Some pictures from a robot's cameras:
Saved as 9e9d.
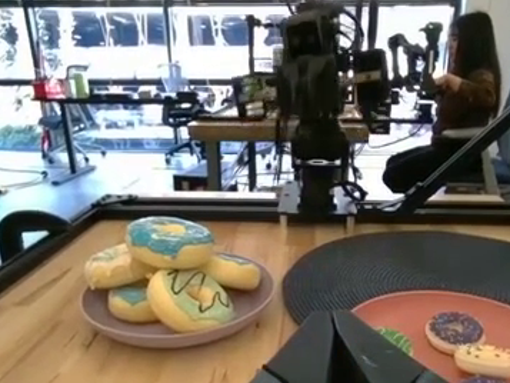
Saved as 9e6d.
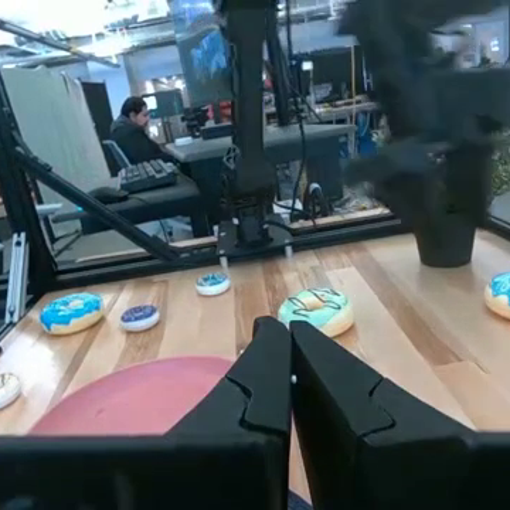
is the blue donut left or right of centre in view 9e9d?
Left
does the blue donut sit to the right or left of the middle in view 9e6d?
Left
